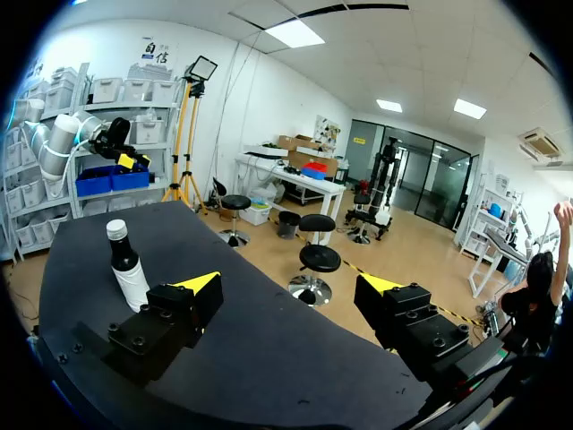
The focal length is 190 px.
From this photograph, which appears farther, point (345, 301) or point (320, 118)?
point (320, 118)

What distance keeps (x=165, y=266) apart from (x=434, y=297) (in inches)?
94.05

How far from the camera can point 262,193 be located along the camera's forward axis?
117.52 inches

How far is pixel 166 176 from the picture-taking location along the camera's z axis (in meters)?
1.823

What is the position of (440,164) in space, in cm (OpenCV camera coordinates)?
(411.8, -129.8, 387.9)

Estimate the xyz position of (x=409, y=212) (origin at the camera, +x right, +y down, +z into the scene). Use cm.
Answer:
(347.3, 3.7, 473.4)

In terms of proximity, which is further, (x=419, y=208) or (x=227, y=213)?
(x=419, y=208)

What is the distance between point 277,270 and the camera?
169.1 cm

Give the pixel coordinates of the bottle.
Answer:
(129, 270)

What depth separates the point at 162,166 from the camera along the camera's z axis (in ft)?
6.185

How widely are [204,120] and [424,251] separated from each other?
12.945ft

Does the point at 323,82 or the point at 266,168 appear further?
the point at 323,82

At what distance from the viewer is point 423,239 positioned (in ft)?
9.945

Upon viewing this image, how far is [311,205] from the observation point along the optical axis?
3.598 meters

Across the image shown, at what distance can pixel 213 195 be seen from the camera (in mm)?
2672

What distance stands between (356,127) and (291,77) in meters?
3.049

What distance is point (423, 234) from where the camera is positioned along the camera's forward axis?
10.874 ft

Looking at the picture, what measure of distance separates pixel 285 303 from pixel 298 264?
1.472 meters
